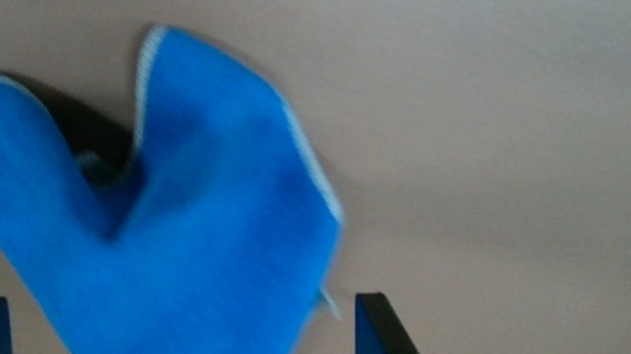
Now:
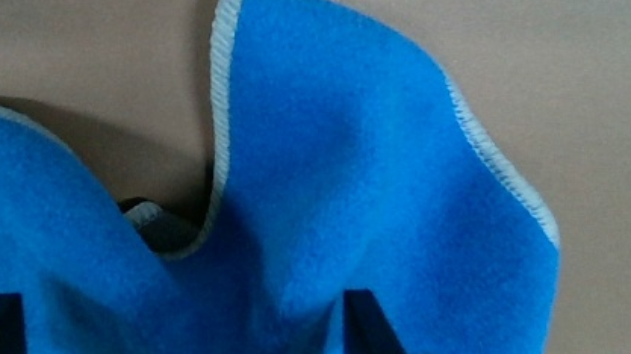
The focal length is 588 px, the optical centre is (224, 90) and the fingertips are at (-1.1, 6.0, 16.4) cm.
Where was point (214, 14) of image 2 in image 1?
[142, 45]
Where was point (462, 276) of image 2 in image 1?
[275, 227]
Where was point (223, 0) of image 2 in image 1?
[149, 39]
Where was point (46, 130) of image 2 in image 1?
[35, 97]
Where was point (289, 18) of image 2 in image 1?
[186, 53]
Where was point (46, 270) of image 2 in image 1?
[23, 179]
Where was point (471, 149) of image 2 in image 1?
[293, 149]
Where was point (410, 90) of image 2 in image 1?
[257, 109]
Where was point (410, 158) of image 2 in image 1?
[253, 150]
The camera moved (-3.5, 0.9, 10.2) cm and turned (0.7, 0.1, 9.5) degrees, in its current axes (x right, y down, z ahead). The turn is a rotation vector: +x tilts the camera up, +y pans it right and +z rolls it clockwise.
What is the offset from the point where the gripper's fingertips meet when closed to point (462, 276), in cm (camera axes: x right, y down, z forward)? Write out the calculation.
Match in image 1: (275, 227)
Lens distortion: small
Corrected for the turn = (275, 227) rotated by (-0.7, -0.1, -9.5) degrees = (297, 224)
Shift in x = 297 - 462 = -165 px
Pixels from centre = 297 - 224 = 73 px
Depth = (focal length * move right - pixels from centre * move ahead) / shift = (588 * (-3.5) - 73 * 10.2) / (-165) = (-2058 - 744.6) / (-165) = -2802.6 / (-165) = 17.0 cm
Right of the camera = (x - centre x) * depth / focal length = (462 - 224) * 17.0 / 588 = 6.9 cm
Down from the camera = (y - centre y) * depth / focal length = (276 - 90) * 17.0 / 588 = 5.4 cm
Offset = (right, down, depth) - fingertips = (6.9, 5.4, 17.0) - (-1.1, 6.0, 16.4) = (8.0, -0.6, 0.6) cm
Is that point where the fingertips would close? no
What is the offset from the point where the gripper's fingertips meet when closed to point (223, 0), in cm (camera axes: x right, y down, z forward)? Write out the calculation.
Match in image 1: (149, 39)
Lens distortion: small
Corrected for the turn = (149, 39) rotated by (-0.7, -0.1, -9.5) degrees = (141, 59)
Shift in x = 141 - 223 = -82 px
Pixels from centre = 141 - 224 = -83 px
Depth = (focal length * move right - pixels from centre * move ahead) / shift = (588 * (-3.5) - (-83) * 10.2) / (-82) = (-2058 - (-846.6)) / (-82) = -1211.4 / (-82) = 14.8 cm
Right of the camera = (x - centre x) * depth / focal length = (223 - 224) * 14.8 / 588 = 0.0 cm
Down from the camera = (y - centre y) * depth / focal length = (0 - 90) * 14.8 / 588 = -2.3 cm
Offset = (right, down, depth) - fingertips = (0.0, -2.3, 14.8) - (-1.1, 6.0, 16.4) = (1.1, -8.3, -1.6) cm
Is that point where the fingertips would close? no
